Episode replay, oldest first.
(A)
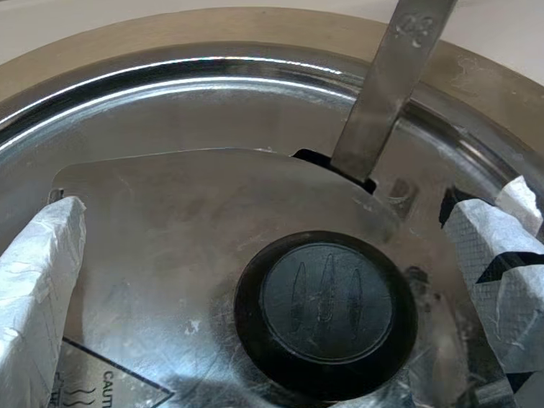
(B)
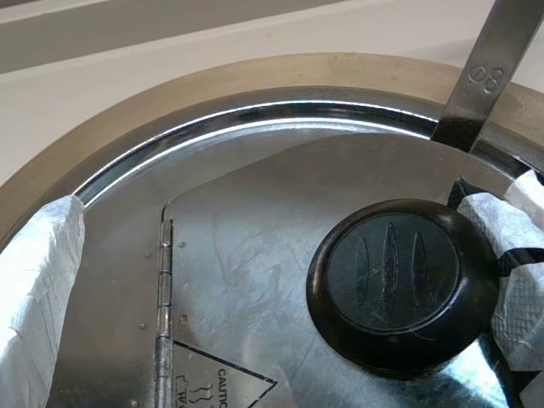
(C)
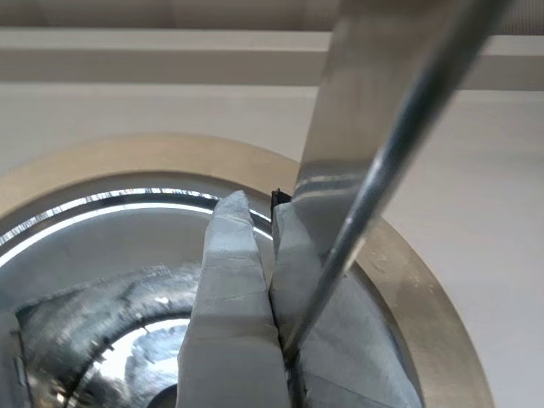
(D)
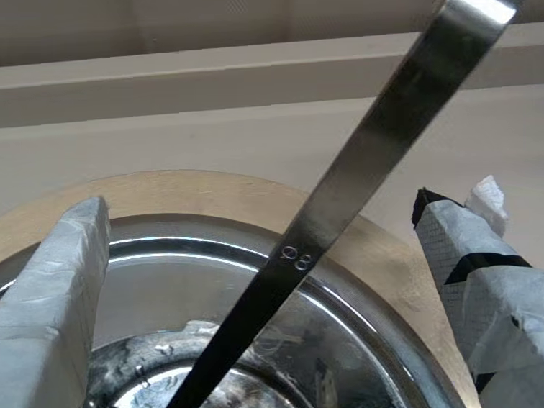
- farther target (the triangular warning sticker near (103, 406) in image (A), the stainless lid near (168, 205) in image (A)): The stainless lid.
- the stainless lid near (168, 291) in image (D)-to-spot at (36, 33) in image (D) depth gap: 2.9 centimetres.
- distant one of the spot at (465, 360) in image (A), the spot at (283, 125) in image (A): The spot at (283, 125) in image (A).
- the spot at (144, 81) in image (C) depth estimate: 27.0 centimetres.
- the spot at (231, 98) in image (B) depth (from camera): 21.5 centimetres.
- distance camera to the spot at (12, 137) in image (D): 22.9 centimetres.
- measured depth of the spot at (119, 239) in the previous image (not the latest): 22.4 centimetres.
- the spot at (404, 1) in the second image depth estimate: 26.3 centimetres.
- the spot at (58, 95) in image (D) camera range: 22.2 centimetres.
